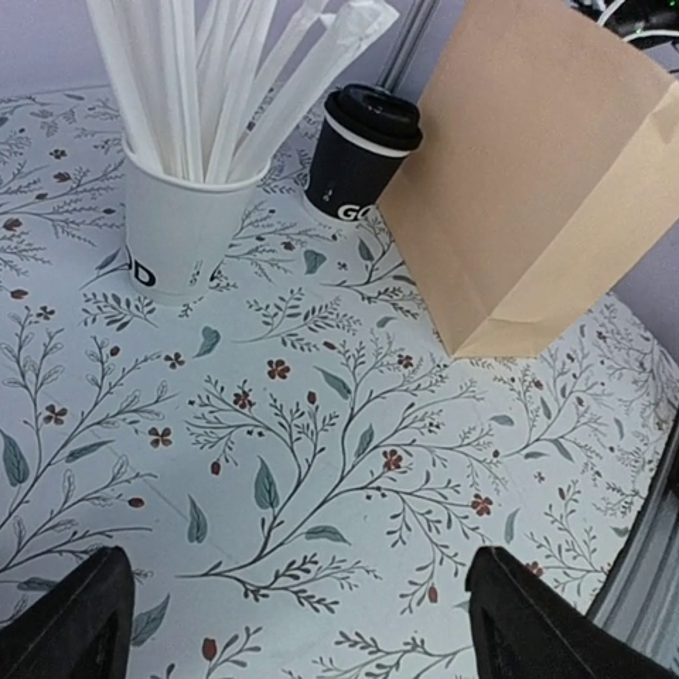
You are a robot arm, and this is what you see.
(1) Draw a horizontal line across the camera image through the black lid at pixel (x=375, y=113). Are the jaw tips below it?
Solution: Yes.
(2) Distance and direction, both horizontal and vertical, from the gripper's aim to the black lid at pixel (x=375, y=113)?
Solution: Approximately 5.8 centimeters right and 9.2 centimeters up.
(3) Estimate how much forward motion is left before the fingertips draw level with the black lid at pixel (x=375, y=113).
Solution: Roughly 33.4 centimeters ahead of the tips.
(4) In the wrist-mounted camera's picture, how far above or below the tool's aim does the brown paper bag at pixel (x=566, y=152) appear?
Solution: Estimate: 7.9 centimeters up.
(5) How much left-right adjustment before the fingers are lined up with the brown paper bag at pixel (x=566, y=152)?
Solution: Roughly 17.3 centimeters right for the brown paper bag at pixel (x=566, y=152).
